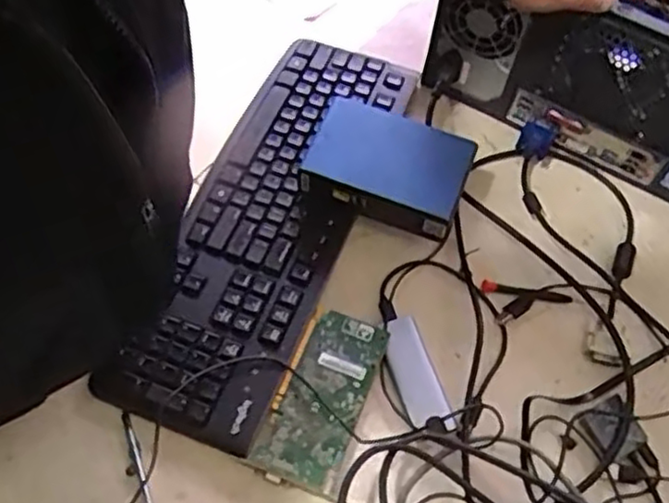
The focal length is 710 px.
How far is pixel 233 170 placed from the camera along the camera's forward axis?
2.151 feet

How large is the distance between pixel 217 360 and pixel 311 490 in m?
0.126

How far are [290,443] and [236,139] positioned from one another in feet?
0.961

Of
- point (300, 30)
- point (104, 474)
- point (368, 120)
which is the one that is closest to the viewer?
point (104, 474)

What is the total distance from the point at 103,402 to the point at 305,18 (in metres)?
1.245

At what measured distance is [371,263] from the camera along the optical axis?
644mm

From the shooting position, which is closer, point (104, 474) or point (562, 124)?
point (104, 474)

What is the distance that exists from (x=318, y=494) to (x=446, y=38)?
0.423 metres

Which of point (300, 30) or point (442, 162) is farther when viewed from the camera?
point (300, 30)

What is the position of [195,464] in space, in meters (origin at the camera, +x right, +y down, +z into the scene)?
(-0.108, 0.165, 0.549)

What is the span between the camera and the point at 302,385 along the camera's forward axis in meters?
0.567

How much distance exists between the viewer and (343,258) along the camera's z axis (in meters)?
0.643

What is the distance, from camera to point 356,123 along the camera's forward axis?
65.8cm

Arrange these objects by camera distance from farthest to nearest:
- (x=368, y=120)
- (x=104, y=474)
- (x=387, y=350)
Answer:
(x=368, y=120)
(x=387, y=350)
(x=104, y=474)

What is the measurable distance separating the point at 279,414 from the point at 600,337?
0.281 metres

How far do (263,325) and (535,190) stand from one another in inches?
11.50

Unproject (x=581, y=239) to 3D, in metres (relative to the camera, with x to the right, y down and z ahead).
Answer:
(0.231, -0.012, 0.662)

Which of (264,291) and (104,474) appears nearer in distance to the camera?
(104,474)

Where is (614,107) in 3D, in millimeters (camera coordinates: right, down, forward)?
(268, -137, 676)

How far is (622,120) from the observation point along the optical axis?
0.674m

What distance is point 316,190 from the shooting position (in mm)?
635

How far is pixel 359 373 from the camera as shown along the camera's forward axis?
1.890ft

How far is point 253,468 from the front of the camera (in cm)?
54.7
